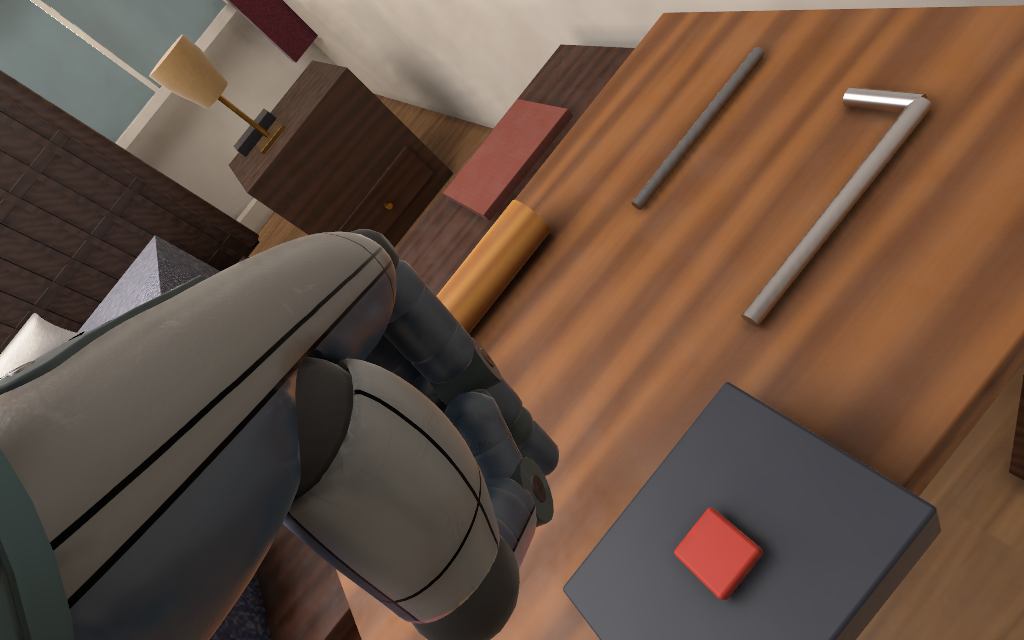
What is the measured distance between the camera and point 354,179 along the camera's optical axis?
6.796 ft

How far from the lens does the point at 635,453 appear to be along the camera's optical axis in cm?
33.6

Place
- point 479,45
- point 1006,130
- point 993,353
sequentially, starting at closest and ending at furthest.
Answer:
1. point 993,353
2. point 1006,130
3. point 479,45

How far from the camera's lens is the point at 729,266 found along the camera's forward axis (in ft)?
1.18

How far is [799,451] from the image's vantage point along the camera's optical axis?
0.24m

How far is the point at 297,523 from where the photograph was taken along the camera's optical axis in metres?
0.08

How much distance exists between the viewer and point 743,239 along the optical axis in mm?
364

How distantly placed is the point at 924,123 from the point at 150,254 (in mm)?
2390

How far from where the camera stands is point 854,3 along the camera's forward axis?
688 millimetres

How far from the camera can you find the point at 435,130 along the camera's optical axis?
102.08 inches

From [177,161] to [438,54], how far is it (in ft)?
7.00

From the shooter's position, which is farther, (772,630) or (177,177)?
(177,177)

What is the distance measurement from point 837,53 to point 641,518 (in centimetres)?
36.3

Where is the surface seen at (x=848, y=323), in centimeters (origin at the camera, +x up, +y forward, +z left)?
(-0.2, 29.8, -18.8)

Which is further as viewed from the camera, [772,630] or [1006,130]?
[1006,130]

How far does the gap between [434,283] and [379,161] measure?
1245 mm

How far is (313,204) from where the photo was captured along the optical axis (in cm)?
202.9

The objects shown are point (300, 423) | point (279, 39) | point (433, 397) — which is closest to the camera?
point (300, 423)

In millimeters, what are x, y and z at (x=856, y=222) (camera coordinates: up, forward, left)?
(59, 323, -208)

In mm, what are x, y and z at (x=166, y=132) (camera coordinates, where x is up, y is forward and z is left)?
(1088, 3098, 2004)

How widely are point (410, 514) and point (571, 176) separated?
18.24 inches

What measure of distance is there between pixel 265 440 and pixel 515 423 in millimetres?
97

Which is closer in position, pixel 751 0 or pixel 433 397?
pixel 433 397
